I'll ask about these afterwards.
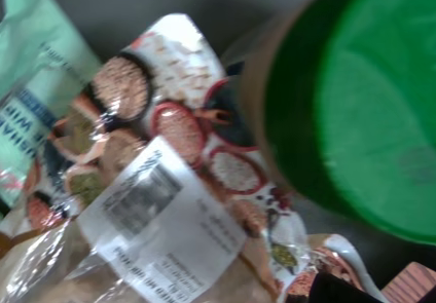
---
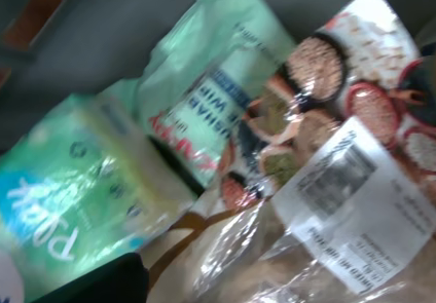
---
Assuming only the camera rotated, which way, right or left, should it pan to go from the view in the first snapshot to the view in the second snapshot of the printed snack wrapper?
left
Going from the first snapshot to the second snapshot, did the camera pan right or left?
left
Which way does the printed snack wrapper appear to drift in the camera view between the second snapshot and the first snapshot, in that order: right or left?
left
